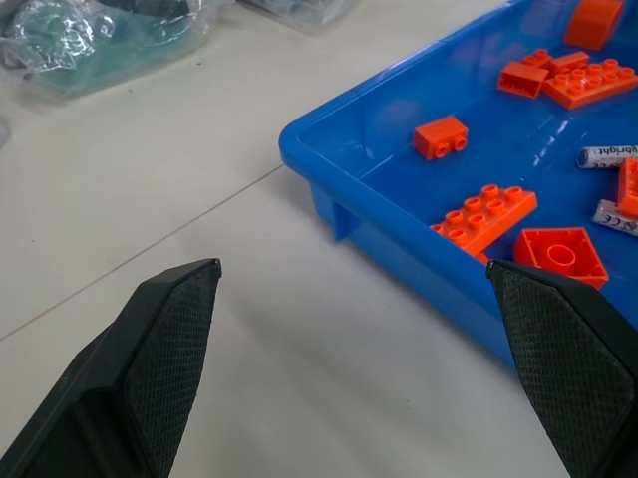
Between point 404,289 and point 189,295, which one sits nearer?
point 189,295

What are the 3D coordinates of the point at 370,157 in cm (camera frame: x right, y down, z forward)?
(3.4, -5.6, 26.1)

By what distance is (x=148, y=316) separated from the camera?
6.8 cm

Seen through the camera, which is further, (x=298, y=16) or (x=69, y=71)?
(x=298, y=16)

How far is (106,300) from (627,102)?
1.254ft

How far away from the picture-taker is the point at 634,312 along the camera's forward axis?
184mm

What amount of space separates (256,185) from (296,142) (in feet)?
0.274

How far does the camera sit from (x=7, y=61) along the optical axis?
1.231 ft

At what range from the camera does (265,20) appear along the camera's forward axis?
47.7cm

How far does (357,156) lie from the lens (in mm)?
252

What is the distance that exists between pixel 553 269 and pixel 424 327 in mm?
67

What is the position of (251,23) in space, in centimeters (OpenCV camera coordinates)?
(-8.3, -26.9, 47.6)

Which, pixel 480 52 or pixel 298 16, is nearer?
pixel 480 52

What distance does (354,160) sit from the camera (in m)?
0.253

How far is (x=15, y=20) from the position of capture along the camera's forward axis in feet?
1.161

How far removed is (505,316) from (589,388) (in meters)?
0.031

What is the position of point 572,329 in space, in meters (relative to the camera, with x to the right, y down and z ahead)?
(0.045, 0.015, 0.069)

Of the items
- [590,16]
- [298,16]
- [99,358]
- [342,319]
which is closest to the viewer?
[99,358]

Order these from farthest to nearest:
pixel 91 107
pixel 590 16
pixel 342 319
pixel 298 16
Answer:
pixel 298 16 > pixel 91 107 > pixel 590 16 > pixel 342 319

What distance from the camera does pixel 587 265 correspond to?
0.596 ft

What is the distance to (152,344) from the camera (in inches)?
2.54

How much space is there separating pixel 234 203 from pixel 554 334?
9.07 inches

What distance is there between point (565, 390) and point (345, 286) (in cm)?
15.1
